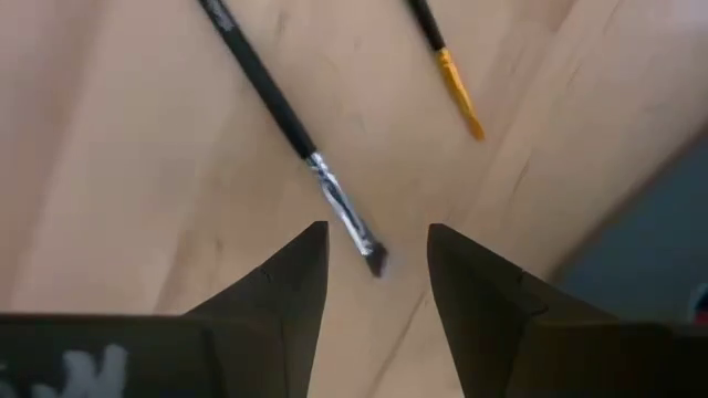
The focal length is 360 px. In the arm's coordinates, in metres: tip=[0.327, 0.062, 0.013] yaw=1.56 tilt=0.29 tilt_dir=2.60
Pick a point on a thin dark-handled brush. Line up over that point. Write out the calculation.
Thin dark-handled brush: at (370, 247)
Where the gripper would land: (370, 245)
Error right in the picture ≈ 0.000 m
Error up in the picture ≈ -0.001 m
Picture right, in the arm's axes = (cos(yaw), sin(yaw)) = (cos(1.56), sin(1.56)) = (0.011, 1.000)
Picture up, in the arm's axes = (-sin(yaw), cos(yaw)) = (-1.000, 0.011)
Move = error right * picture right + error up * picture up = 0.000 * (0.011, 1.000) + (-0.001) * (-1.000, 0.011) = (0.001, 0.000) m
Goal = tip + move = (0.327, 0.062) + (0.001, 0.000) = (0.328, 0.062) m
Length of the move = sqrt(0.001^2 + 0.000^2) = 0.001 m
Lined up to begin with (within 0.02 m)? 0.001 < 0.02, so yes
